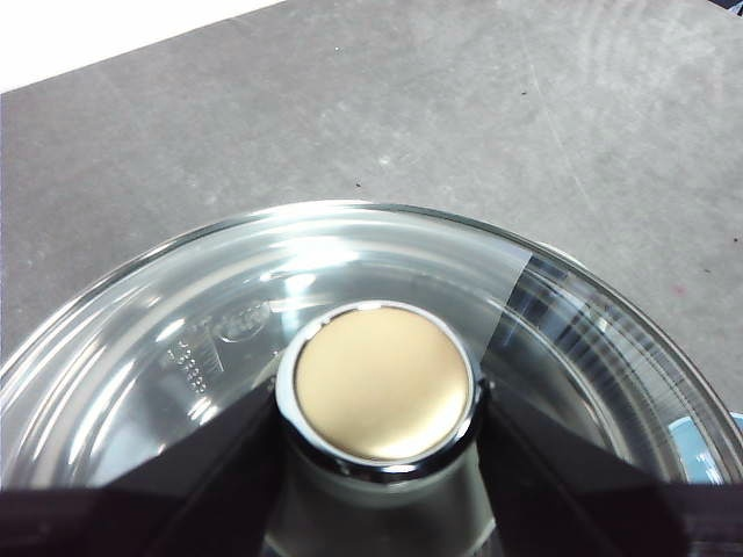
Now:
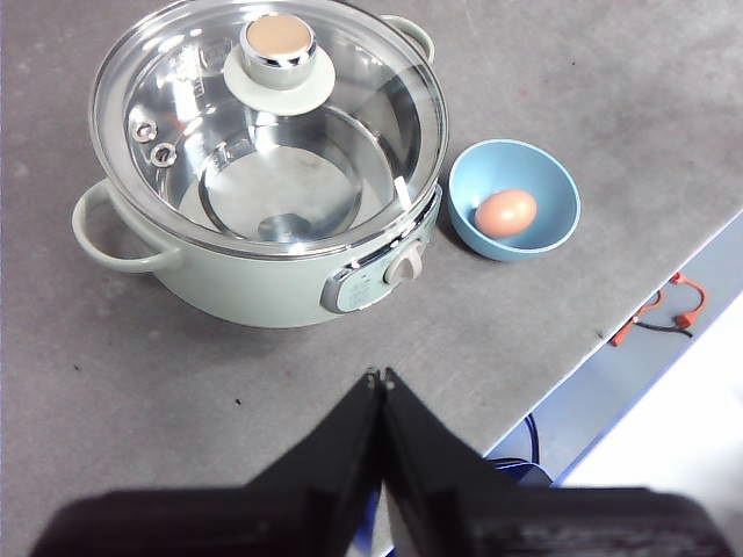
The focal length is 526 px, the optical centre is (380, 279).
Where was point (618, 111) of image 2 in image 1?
out of view
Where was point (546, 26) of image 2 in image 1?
[683, 189]
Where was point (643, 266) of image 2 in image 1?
out of view
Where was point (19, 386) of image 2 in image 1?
out of view
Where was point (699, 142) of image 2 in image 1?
out of view
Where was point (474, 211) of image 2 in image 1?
hidden
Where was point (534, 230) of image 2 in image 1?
out of view
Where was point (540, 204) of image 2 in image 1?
out of view
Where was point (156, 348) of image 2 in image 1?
out of view
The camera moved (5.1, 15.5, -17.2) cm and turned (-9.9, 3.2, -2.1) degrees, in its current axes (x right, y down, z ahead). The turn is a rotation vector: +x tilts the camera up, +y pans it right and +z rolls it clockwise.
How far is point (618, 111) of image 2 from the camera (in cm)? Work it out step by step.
Match in image 1: out of view, so can't triangulate
Depth ≈ 60.2 cm
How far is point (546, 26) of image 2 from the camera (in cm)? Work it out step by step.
Match in image 1: (683, 189)
Lens distortion: small
Without the rotation = (683, 189) rotated by (9.9, -3.2, 2.1) degrees = (662, 107)
Shift in x = 662 − 546 = 116 px
Pixels from centre = 662 − 380 = 282 px
Depth = (focal length × move right − pixels from centre × move ahead) ÷ shift = (526 × 5.1 − 282 × (-17.2)) ÷ 116 = (2682.6 − (-4850.4)) ÷ 116 = 7533 ÷ 116 = 64.9 cm
